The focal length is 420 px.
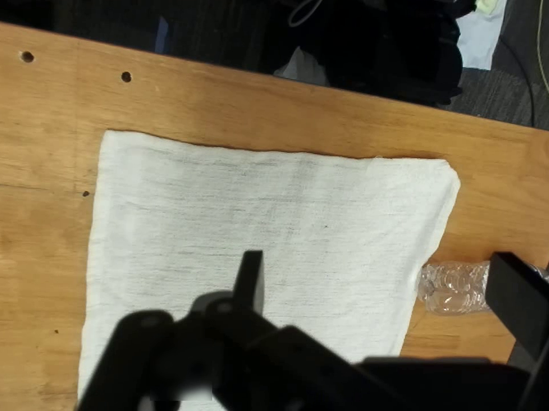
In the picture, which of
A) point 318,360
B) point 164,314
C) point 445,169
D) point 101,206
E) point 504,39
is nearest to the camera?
point 318,360

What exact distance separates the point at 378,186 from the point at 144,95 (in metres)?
0.26

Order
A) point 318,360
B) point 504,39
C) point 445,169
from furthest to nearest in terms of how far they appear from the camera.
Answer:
point 504,39
point 445,169
point 318,360

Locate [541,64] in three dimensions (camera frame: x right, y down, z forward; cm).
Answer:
(96.7, -51.4, 147.3)

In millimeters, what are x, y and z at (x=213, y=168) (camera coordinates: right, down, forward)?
(-63, -38, 435)

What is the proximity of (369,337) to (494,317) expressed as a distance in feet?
0.61

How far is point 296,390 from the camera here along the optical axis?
0.265ft

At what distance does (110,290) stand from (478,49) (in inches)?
52.35

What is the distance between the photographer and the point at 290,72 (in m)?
1.04

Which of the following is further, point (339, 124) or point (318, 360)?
point (339, 124)

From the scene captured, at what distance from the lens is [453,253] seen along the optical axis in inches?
20.73

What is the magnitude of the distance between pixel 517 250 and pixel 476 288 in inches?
3.64

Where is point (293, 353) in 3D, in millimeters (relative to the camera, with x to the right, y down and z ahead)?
(4, 32, 89)

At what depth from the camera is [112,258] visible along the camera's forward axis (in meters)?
0.45

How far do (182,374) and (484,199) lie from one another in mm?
491

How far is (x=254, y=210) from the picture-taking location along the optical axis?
0.46m

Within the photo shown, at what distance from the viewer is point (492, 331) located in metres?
0.58

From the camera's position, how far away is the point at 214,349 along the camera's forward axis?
0.366 feet

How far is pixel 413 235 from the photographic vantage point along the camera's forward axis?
50.4 centimetres

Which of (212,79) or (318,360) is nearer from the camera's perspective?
(318,360)

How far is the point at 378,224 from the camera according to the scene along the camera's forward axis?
48.9 centimetres

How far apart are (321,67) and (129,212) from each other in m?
0.79

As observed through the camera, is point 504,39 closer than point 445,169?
No
